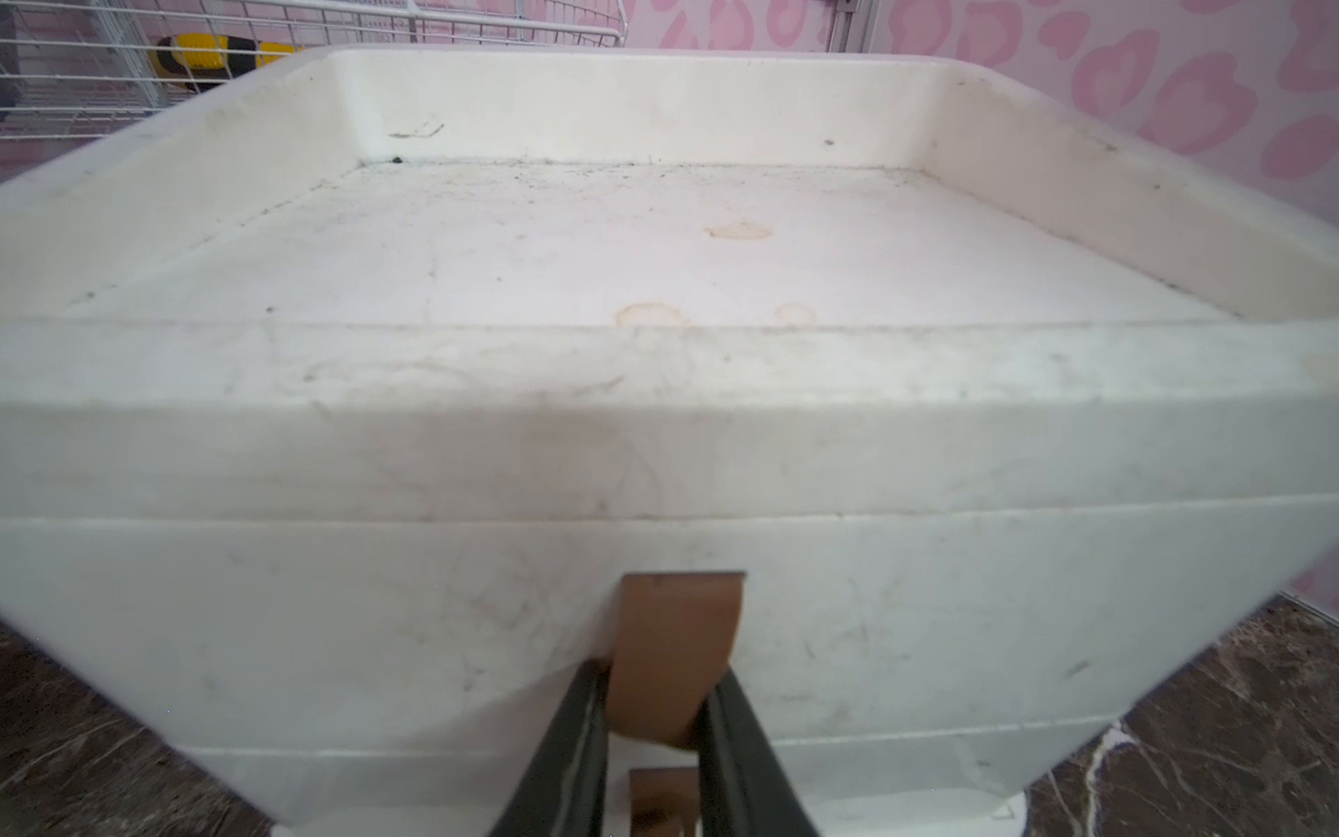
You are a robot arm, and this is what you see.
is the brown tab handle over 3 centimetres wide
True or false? false
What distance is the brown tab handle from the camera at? approx. 7.4 centimetres
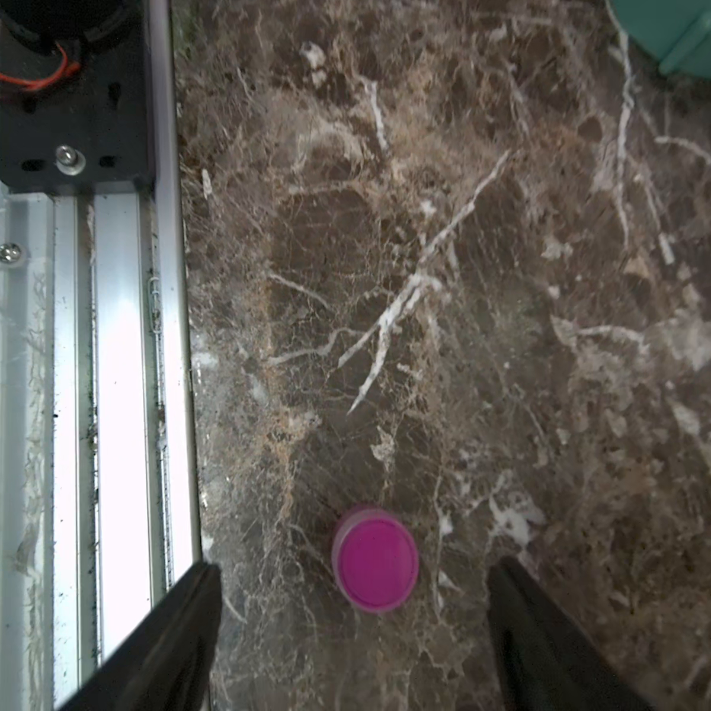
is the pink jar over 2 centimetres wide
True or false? true
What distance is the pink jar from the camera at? approx. 15.3 centimetres
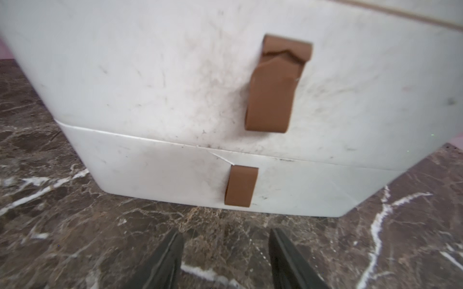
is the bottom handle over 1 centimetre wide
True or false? true
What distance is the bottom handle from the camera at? approx. 12.2 centimetres
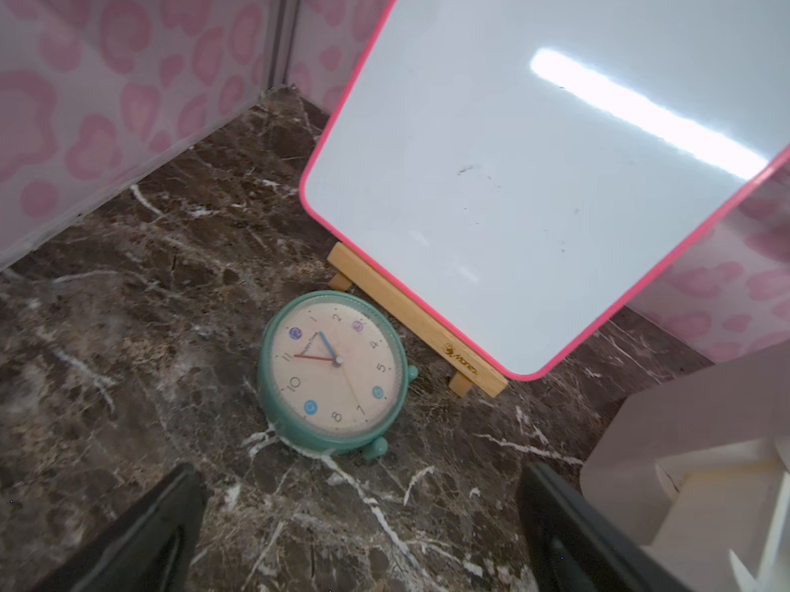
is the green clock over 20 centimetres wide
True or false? false
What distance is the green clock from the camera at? approx. 27.2 centimetres
